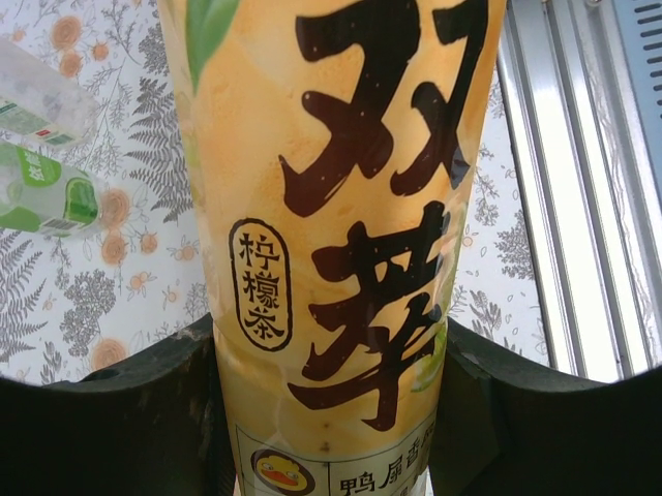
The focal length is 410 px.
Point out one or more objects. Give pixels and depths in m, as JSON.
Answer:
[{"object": "label", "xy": [341, 238], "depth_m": 0.061}]

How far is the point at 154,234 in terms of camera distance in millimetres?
385

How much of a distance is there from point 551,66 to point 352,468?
352 mm

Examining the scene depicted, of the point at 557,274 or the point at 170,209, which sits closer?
the point at 557,274

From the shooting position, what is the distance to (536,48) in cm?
32.6

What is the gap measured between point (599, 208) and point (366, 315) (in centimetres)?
30.8

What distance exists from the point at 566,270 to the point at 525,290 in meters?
0.03

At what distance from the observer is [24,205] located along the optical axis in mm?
310

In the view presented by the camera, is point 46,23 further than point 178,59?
Yes

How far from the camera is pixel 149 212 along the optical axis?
0.39m

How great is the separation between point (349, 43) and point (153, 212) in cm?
37.9

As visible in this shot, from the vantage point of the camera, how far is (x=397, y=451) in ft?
0.28

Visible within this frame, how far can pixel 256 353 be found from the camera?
0.07 m

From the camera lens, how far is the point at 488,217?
318mm

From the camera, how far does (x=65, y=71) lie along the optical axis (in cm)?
43.5

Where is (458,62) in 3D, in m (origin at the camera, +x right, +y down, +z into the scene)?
(0.018, -0.026, 0.056)

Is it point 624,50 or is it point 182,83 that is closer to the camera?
point 182,83

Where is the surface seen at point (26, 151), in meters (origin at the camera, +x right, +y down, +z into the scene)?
(-0.241, -0.078, 0.322)
